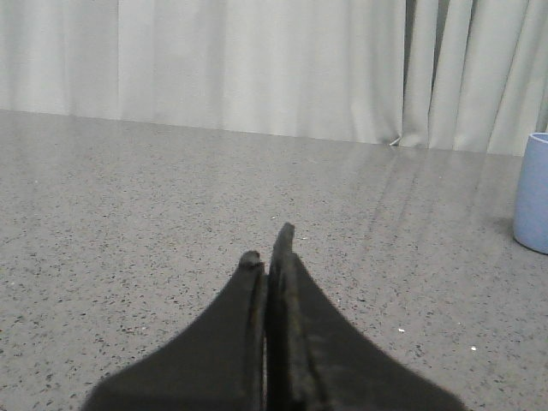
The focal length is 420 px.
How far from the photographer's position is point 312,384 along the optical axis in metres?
0.062

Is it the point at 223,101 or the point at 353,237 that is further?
the point at 223,101

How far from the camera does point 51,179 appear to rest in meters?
0.463

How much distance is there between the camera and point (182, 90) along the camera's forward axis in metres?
0.753

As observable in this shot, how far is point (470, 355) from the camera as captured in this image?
0.836 feet

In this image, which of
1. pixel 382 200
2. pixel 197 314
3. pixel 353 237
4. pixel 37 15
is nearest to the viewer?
pixel 197 314

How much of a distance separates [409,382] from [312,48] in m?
0.731

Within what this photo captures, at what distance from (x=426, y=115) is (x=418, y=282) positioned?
538mm

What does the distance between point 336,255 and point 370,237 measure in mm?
58

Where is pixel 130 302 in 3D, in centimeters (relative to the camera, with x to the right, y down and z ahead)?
(-9.2, 7.4, 27.0)

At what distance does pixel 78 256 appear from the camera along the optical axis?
316 mm

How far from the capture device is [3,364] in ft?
0.693

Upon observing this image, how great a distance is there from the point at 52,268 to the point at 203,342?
0.887 feet

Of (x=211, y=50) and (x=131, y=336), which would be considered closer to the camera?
(x=131, y=336)

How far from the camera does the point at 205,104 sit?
2.509 ft

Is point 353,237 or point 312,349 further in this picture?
point 353,237

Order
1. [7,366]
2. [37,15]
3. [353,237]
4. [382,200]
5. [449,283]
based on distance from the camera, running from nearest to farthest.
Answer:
1. [7,366]
2. [449,283]
3. [353,237]
4. [382,200]
5. [37,15]

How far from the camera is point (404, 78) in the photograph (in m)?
0.768

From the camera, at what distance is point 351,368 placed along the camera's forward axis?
0.065 meters

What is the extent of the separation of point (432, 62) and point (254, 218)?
1.740ft

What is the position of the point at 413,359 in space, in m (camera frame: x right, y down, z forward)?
(0.081, 0.101, 0.247)

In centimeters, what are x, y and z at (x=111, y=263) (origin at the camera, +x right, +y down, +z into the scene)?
(-12.0, 5.7, 31.2)

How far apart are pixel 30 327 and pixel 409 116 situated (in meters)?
0.709
